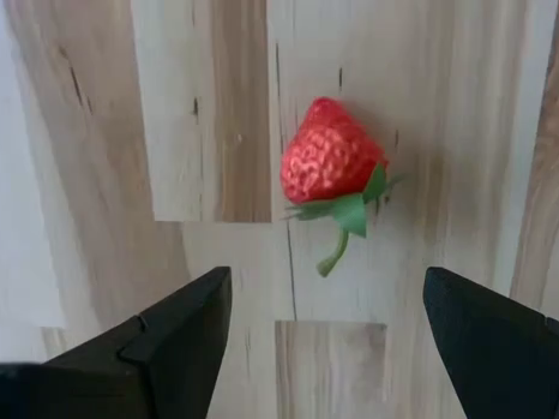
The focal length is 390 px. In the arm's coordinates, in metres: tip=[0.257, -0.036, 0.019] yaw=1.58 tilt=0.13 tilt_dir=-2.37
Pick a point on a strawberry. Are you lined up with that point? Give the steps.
Strawberry: pixel (329, 153)
Where the gripper would land: (338, 245)
Offset right in the image ≈ -0.003 m
Offset up in the image ≈ 0.037 m
Image right, in the arm's axes = (cos(yaw), sin(yaw)) = (cos(1.58), sin(1.58)) = (-0.009, 1.000)
Image up, in the arm's axes = (-sin(yaw), cos(yaw)) = (-1.000, -0.009)
Move = offset right × image right + offset up × image up = -0.003 × (-0.009, 1.000) + 0.037 × (-1.000, -0.009) = (-0.037, -0.003) m
Goal = tip + move = (0.257, -0.036) + (-0.037, -0.003) = (0.220, -0.039) m
Length of the move = √((-0.037)² + (-0.003)²) = 0.037 m
Lined up (within 0.02 m)? 0.037 ≥ 0.02, so no
